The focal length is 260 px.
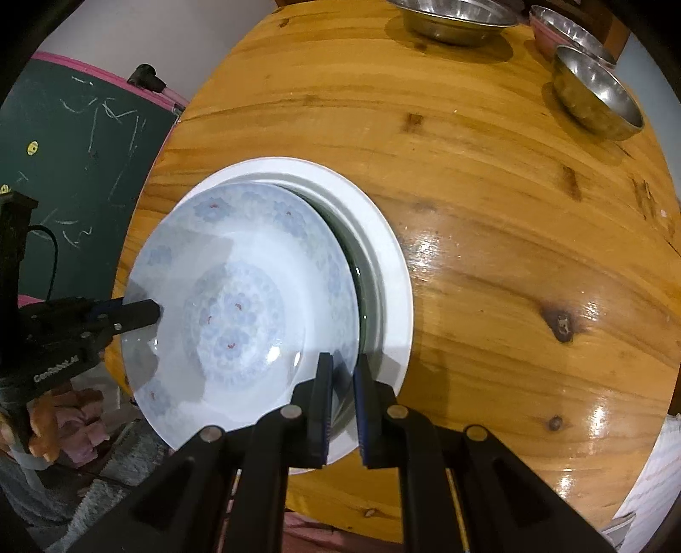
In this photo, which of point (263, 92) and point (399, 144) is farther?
point (263, 92)

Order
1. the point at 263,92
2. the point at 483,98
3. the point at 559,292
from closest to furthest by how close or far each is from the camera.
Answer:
1. the point at 559,292
2. the point at 483,98
3. the point at 263,92

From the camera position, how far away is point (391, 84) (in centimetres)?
17.1

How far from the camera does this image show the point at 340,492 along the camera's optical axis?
5.82 inches

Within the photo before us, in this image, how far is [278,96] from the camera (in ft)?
0.641

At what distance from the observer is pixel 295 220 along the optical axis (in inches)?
5.50

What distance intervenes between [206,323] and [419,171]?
18.1cm

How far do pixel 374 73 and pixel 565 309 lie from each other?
0.825 feet

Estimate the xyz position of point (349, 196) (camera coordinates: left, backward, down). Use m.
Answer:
(-0.005, -0.148, -0.057)

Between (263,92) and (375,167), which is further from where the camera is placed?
(263,92)

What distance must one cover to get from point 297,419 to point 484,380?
0.395 feet

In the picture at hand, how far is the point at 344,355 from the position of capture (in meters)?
0.118

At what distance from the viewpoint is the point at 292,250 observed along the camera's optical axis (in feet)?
0.485

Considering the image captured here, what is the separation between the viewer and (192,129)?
220 millimetres

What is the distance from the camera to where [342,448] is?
0.426 ft

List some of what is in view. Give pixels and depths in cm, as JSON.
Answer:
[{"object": "blue floral plate", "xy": [238, 297], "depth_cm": 16.0}, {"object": "large white plate", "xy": [383, 238], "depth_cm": 14.1}, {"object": "dark green plate", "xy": [362, 272], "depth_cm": 14.3}]

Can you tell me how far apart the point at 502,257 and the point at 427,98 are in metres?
0.144

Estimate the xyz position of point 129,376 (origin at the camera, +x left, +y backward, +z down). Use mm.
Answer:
(157, -138, 62)
